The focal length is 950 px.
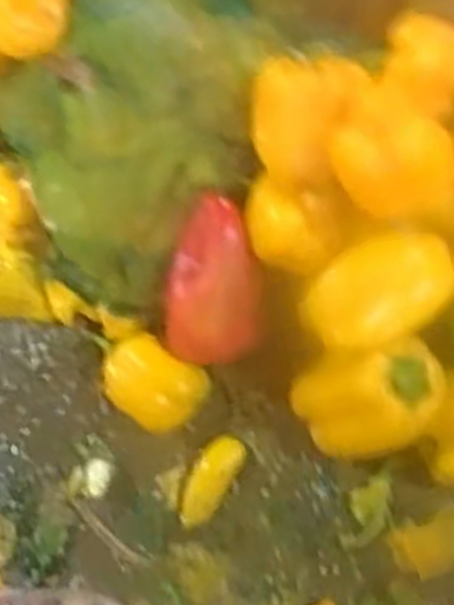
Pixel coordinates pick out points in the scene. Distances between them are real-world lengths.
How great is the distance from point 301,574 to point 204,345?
196 millimetres

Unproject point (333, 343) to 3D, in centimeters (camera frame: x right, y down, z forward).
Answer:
(7.6, 3.0, 67.3)

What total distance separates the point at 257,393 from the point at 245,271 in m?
0.105

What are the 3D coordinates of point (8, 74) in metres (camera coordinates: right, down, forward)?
(-0.171, -0.178, 0.786)

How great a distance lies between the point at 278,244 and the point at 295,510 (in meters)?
0.210

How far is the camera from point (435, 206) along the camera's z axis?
0.659m

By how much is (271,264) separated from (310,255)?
0.116 ft

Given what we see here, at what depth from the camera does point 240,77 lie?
2.360 feet

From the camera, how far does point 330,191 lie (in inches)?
26.83

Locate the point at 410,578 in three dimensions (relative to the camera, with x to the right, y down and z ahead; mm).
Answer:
(143, 215, 716)

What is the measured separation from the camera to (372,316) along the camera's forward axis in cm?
66.2

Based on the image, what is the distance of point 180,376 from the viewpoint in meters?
0.759

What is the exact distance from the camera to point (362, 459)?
740mm

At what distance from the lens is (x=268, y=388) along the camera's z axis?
77.4cm

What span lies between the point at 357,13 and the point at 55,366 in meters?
0.381

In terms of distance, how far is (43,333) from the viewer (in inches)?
33.01

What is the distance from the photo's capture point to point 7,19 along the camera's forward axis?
74.3 cm

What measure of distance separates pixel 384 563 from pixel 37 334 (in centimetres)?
35.6
